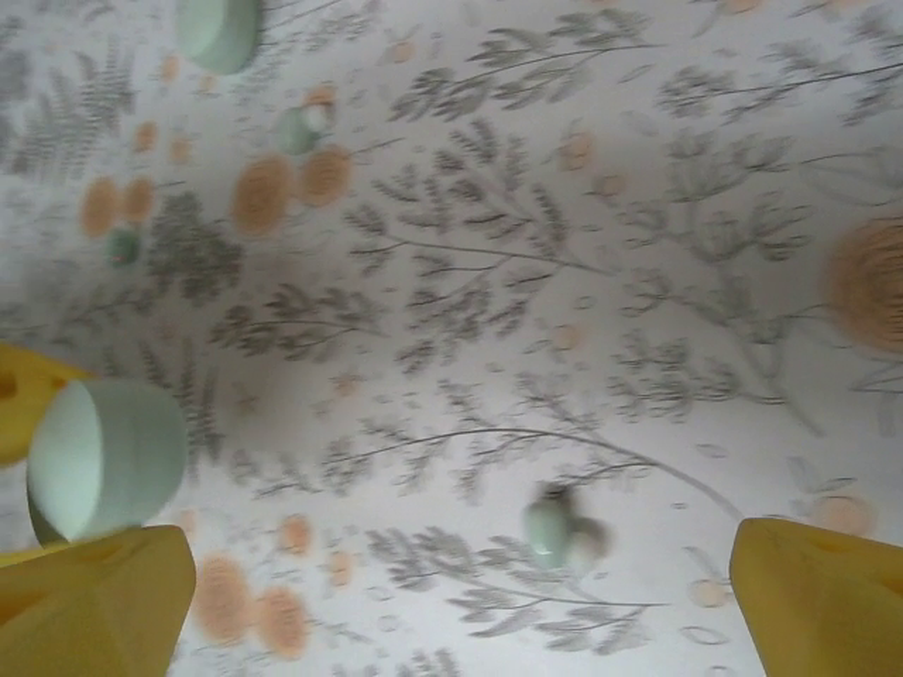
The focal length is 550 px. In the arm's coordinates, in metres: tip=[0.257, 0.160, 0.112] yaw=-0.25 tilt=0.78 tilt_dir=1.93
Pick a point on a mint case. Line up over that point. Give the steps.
Mint case: at (106, 457)
Going straight down, the gripper lands at: (610, 492)
Offset right in the image ≈ -0.094 m
Offset up in the image ≈ 0.014 m
Image right, in the arm's axes = (cos(yaw), sin(yaw)) = (cos(-0.25), sin(-0.25)) = (0.969, -0.247)
Image up, in the arm's axes = (-sin(yaw), cos(yaw)) = (0.247, 0.969)
Move = offset right * image right + offset up * image up = -0.094 * (0.969, -0.247) + 0.014 * (0.247, 0.969) = (-0.088, 0.037) m
Target = tip + move = (0.257, 0.160) + (-0.088, 0.037) = (0.169, 0.197) m
Length of the move = sqrt((-0.088)^2 + 0.037^2) = 0.095 m
Lined up before moving (within 0.02 m)? 0.095 >= 0.02, so no
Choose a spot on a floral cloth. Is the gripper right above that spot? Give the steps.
Floral cloth: at (635, 282)
Going straight down, the gripper lands at: (610, 492)
Offset right in the image ≈ 0.013 m
Offset up in the image ≈ 0.067 m
Image right, in the arm's axes = (cos(yaw), sin(yaw)) = (cos(-0.25), sin(-0.25)) = (0.969, -0.247)
Image up, in the arm's axes = (-sin(yaw), cos(yaw)) = (0.247, 0.969)
Move = offset right * image right + offset up * image up = 0.013 * (0.969, -0.247) + 0.067 * (0.247, 0.969) = (0.029, 0.062) m
Target = tip + move = (0.257, 0.160) + (0.029, 0.062) = (0.286, 0.222) m
Length of the move = sqrt(0.029^2 + 0.062^2) = 0.068 m
Lined up (within 0.02 m)? 0.068 >= 0.02, so no
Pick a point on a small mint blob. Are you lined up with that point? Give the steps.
Small mint blob: at (124, 247)
Going straight down, the gripper lands at: (610, 492)
Offset right in the image ≈ -0.276 m
Offset up in the image ≈ 0.133 m
Image right, in the arm's axes = (cos(yaw), sin(yaw)) = (cos(-0.25), sin(-0.25)) = (0.969, -0.247)
Image up, in the arm's axes = (-sin(yaw), cos(yaw)) = (0.247, 0.969)
Move = offset right * image right + offset up * image up = -0.276 * (0.969, -0.247) + 0.133 * (0.247, 0.969) = (-0.235, 0.197) m
Target = tip + move = (0.257, 0.160) + (-0.235, 0.197) = (0.022, 0.357) m
Length of the move = sqrt((-0.235)^2 + 0.197^2) = 0.307 m
Lined up (within 0.02 m)? 0.307 >= 0.02, so no
